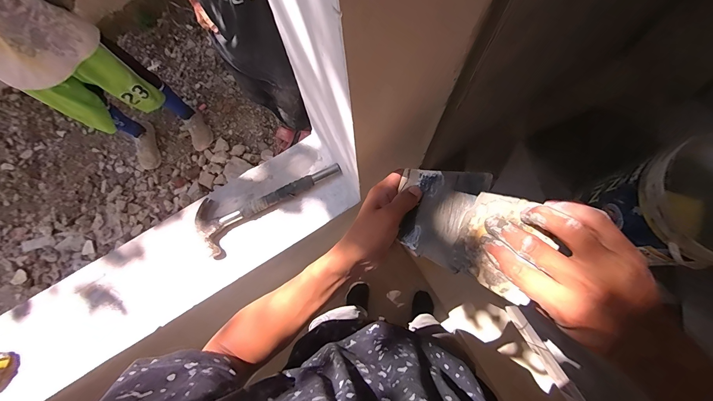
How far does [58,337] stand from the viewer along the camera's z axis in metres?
0.55

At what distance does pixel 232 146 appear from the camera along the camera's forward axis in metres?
1.85

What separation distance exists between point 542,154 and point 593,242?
1.593 ft

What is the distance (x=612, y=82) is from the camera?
25.96 inches

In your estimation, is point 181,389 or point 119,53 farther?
point 119,53

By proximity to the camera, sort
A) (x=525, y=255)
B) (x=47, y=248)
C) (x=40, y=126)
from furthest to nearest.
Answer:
(x=40, y=126), (x=47, y=248), (x=525, y=255)

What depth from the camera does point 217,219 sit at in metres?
0.57

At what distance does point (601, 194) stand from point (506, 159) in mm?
171

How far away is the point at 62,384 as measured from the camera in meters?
0.53

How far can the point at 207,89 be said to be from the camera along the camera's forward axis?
1.94 meters

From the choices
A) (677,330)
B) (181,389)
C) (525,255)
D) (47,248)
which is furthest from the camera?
(47,248)

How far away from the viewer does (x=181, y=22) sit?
203.1 centimetres

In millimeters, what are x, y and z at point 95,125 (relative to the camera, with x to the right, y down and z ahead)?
(-1126, -325, 1340)

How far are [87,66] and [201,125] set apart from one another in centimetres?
66.8

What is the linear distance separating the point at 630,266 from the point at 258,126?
189.3 cm

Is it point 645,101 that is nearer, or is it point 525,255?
point 525,255

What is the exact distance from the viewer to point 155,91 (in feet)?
4.50

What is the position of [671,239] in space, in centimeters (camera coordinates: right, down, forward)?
(40.9, 5.0, 40.3)

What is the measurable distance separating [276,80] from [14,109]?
2.03 meters

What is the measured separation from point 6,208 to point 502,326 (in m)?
2.65

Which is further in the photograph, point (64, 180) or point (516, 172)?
point (64, 180)

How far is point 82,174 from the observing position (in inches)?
70.82

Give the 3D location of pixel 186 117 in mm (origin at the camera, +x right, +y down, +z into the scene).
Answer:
(-1030, -501, 1874)
